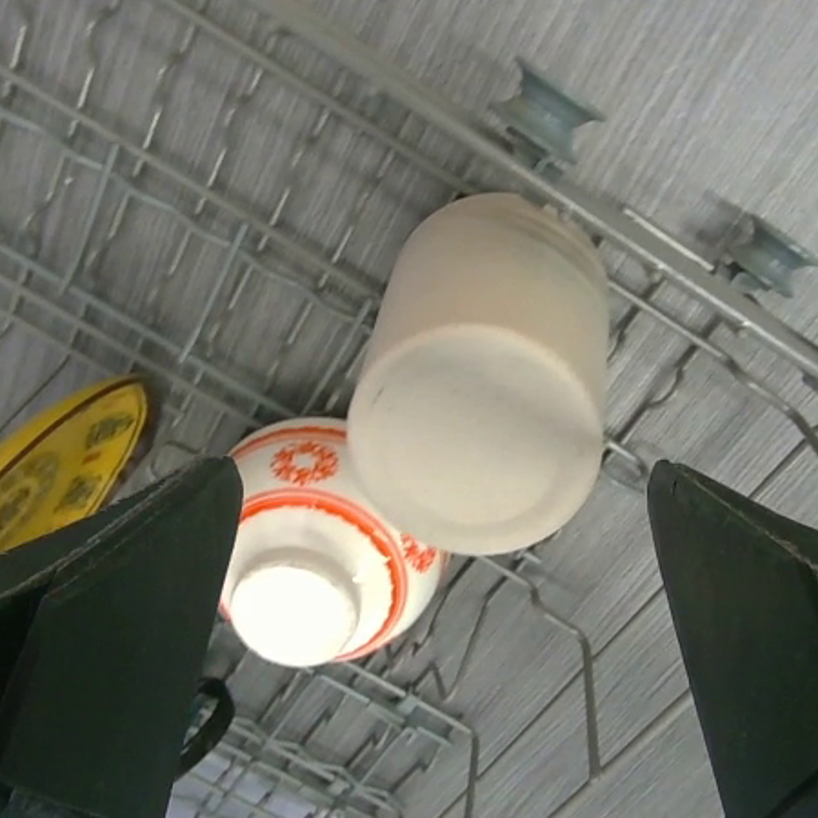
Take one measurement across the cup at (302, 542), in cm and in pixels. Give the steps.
Actual span: about 10.2 cm
Endpoints: (231, 451), (381, 645)
Apparent span = sqrt((381 - 231)^2 + (645 - 451)^2) = 245 px
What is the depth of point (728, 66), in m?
0.25
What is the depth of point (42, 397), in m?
0.34
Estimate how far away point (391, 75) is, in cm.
17.9
